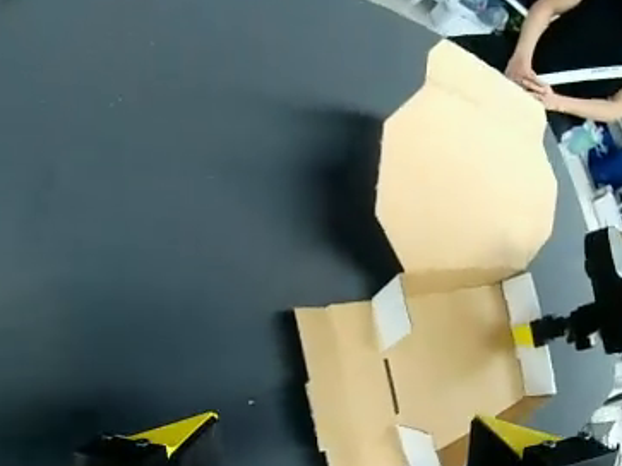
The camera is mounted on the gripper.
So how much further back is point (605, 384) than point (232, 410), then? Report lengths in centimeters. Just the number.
25.9
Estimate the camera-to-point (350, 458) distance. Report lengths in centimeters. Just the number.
20.7
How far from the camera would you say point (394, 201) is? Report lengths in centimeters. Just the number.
22.1
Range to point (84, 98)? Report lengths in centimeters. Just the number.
22.3
